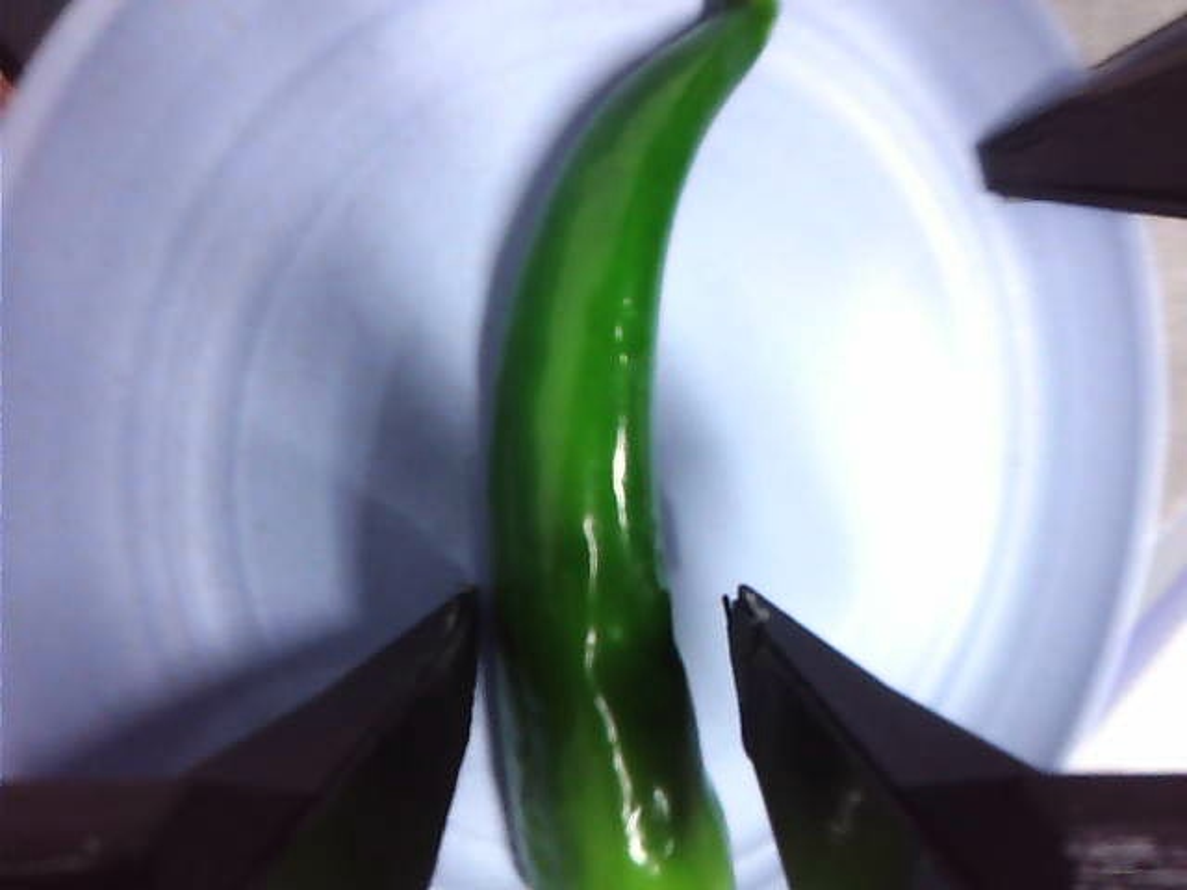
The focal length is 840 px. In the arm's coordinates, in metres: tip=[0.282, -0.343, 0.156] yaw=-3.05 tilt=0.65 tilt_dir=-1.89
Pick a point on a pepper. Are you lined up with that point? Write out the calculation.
Pepper: at (585, 521)
Going straight down, the gripper lands at: (606, 616)
Gap right in the image ~ -0.008 m
Gap up in the image ~ 0.013 m
Image right, in the arm's axes = (cos(yaw), sin(yaw)) = (cos(-3.05), sin(-3.05)) = (-0.996, -0.091)
Image up, in the arm's axes = (-sin(yaw), cos(yaw)) = (0.091, -0.996)
Move = gap right * image right + gap up * image up = -0.008 * (-0.996, -0.091) + 0.013 * (0.091, -0.996) = (0.009, -0.012) m
New position = tip + move = (0.282, -0.343) + (0.009, -0.012) = (0.291, -0.355) m
Distance to move = sqrt(0.009**2 + (-0.012)**2) = 0.015 m
Lined up (within 0.02 m)? 0.015 < 0.02, so yes
